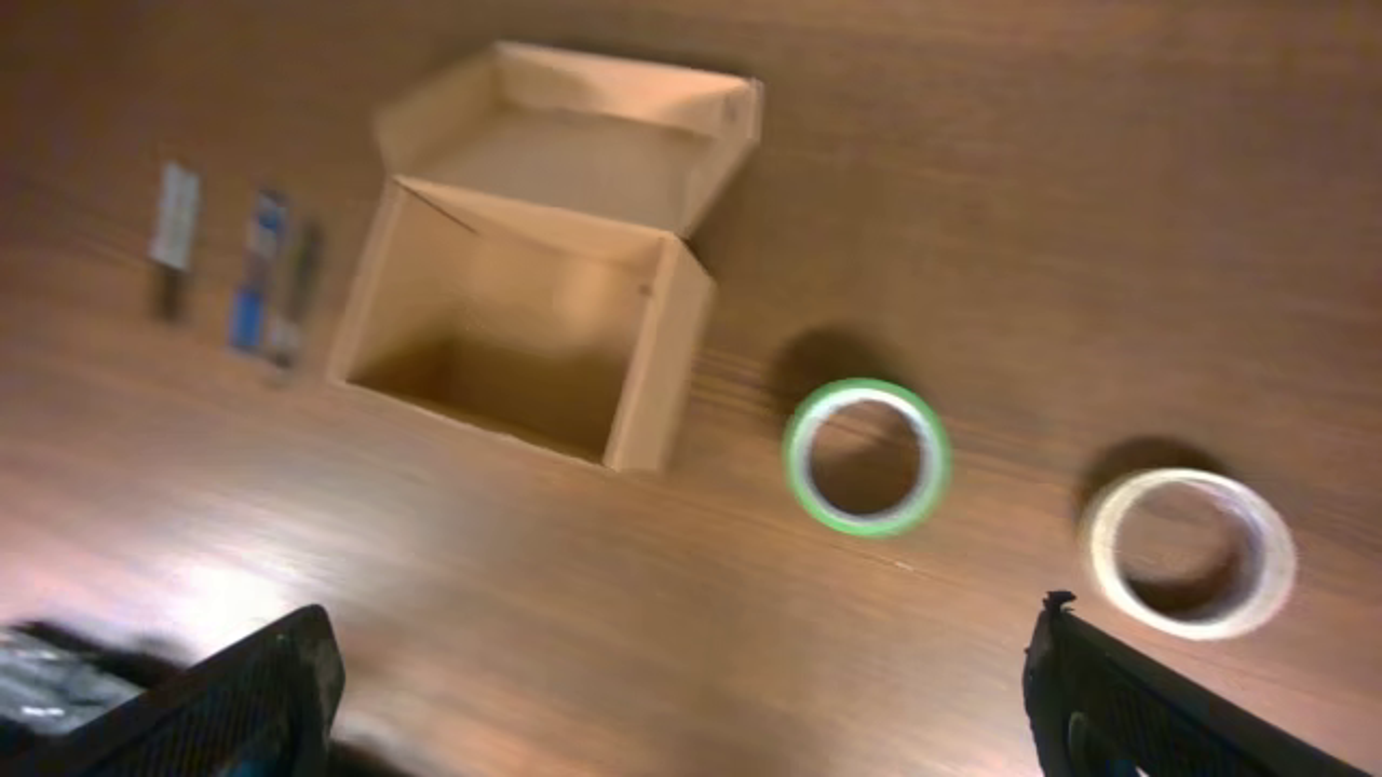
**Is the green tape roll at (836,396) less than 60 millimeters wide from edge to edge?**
no

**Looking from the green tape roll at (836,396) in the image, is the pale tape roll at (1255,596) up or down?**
down

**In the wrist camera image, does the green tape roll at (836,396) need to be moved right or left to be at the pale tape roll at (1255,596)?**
right

